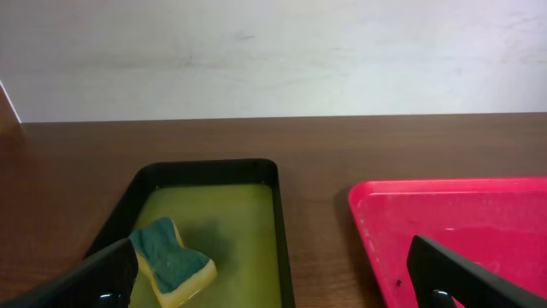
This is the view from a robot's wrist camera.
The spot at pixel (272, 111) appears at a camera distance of 24.3 in.
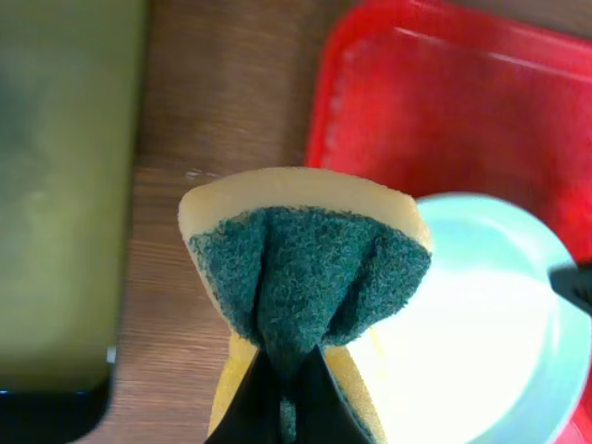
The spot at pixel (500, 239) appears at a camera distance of 9.9 in.
